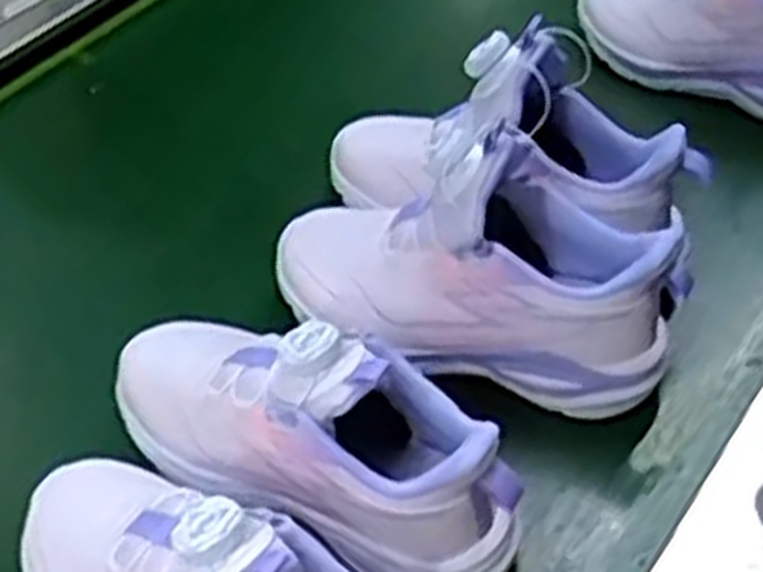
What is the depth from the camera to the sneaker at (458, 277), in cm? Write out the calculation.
Edges: (291, 219), (664, 375)
True size across the line of sight ≈ 21.1 cm
Apparent size = sqrt((664 - 291)^2 + (375 - 219)^2) = 404 px
Focal length ≈ 1170 px
Depth = focal length * true size / apparent size = 1170 * 21.1 / 404 = 61.1 cm
